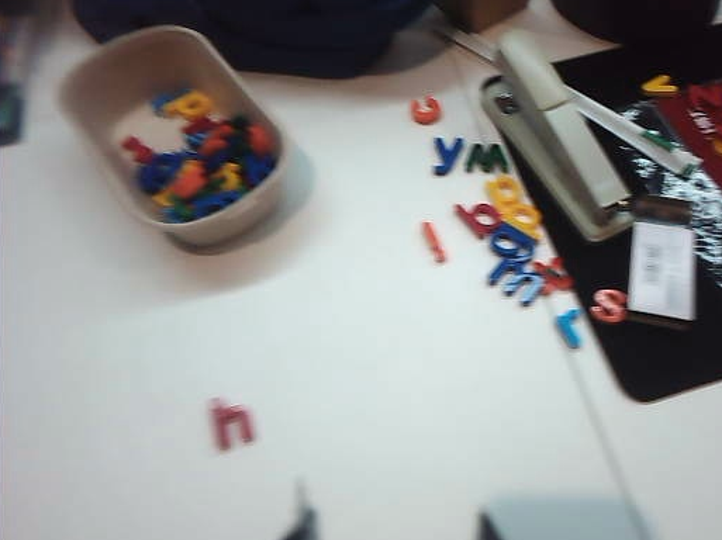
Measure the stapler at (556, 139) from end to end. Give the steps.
Actual span ≈ 15.1 cm
Edges: (496, 58), (624, 229)
Span in pixels = sqrt((624 - 496)^2 + (229 - 58)^2) = 214 px
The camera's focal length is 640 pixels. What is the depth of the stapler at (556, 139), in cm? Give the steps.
Distance from the camera = focal length * actual span / span in pixels = 640 * 15.1 / 214 = 45.2 cm
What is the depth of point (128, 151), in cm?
47.5
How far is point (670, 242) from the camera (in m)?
0.422
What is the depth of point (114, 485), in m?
0.366
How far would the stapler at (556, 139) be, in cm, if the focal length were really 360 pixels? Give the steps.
Distance from the camera = focal length * actual span / span in pixels = 360 * 15.1 / 214 = 25.4 cm
